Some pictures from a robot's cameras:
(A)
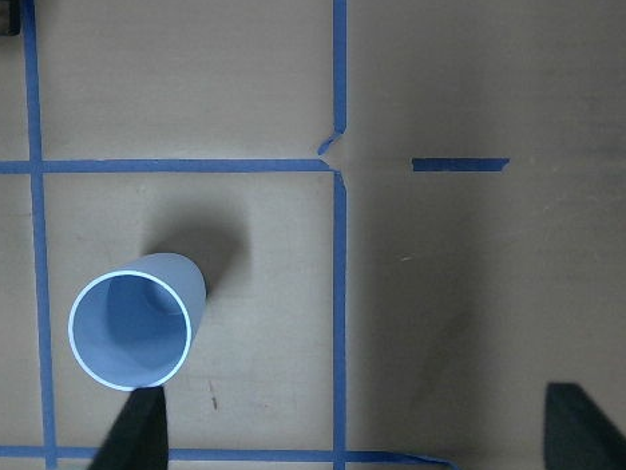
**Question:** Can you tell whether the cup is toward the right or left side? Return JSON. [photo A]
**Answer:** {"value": "left"}

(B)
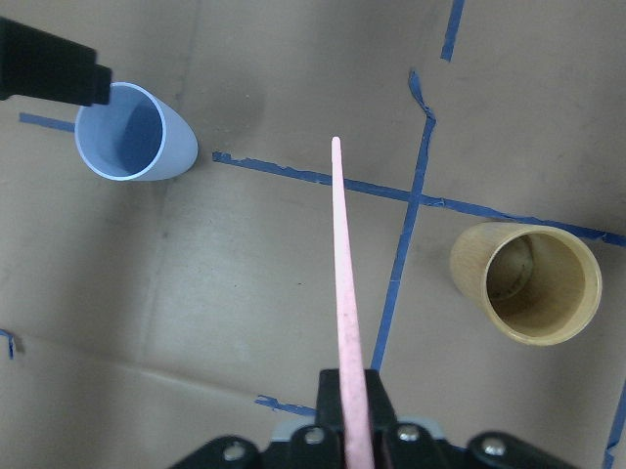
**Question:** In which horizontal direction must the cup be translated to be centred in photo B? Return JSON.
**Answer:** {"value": "left"}

